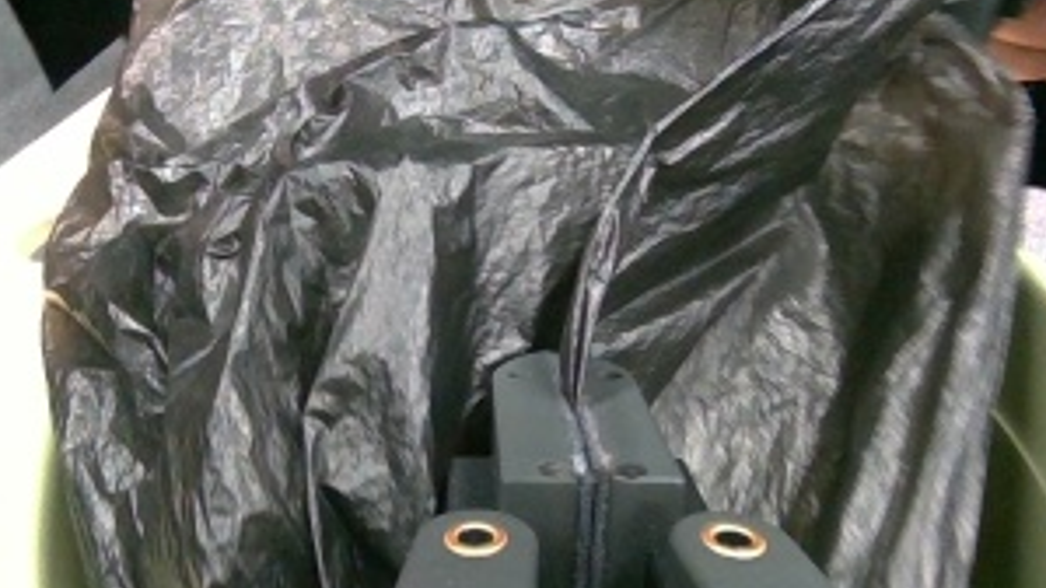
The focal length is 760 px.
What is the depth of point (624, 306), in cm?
13.6
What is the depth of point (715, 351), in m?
0.137
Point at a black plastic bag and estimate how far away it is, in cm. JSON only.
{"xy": [655, 152], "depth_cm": 12.8}
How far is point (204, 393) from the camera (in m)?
0.123
